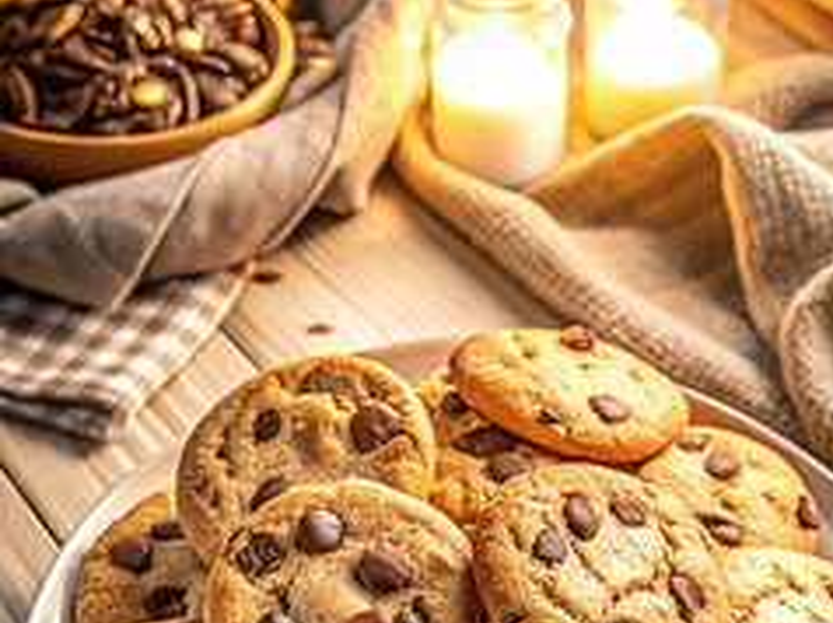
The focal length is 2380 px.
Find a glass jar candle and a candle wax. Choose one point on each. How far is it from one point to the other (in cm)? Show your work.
Glass jar candle: at (498, 54), depth ≈ 100.9 cm
Candle wax: at (498, 106), depth ≈ 98.3 cm
Gap across the image ≈ 2.7 cm
Depth gap = 100.9 − 98.3 = 2.6 cm
Distance = √(gap across the image² + depth gap²) = √(2.7² + 2.6²) = 3.7 cm
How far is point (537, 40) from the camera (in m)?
1.01
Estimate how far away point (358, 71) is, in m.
0.98
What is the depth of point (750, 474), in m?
0.79
